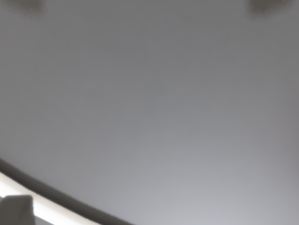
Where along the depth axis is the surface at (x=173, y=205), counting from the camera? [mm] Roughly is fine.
roughly 180 mm

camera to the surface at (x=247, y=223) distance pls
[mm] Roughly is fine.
roughly 181 mm

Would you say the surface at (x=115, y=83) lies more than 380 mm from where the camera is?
no

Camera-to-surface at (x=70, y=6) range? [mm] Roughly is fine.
roughly 160 mm

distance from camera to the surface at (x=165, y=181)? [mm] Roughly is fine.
roughly 177 mm

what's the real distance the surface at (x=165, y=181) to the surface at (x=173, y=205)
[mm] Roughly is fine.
roughly 10 mm

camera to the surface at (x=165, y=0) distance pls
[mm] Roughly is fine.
roughly 159 mm

